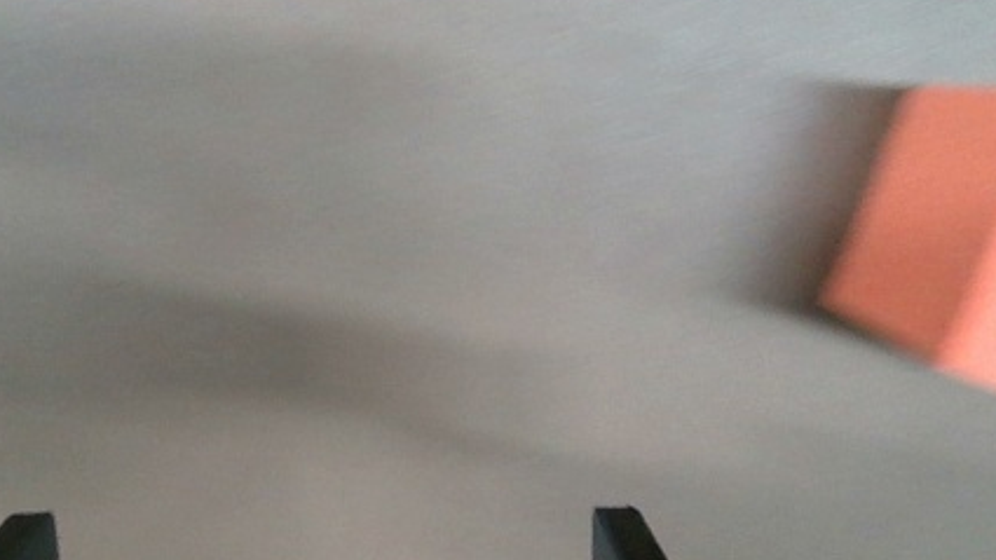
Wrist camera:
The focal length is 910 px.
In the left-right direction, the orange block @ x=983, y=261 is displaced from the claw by 0.130 m right.
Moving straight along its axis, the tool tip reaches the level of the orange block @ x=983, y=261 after 0.020 m.
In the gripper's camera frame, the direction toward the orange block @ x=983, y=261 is up.
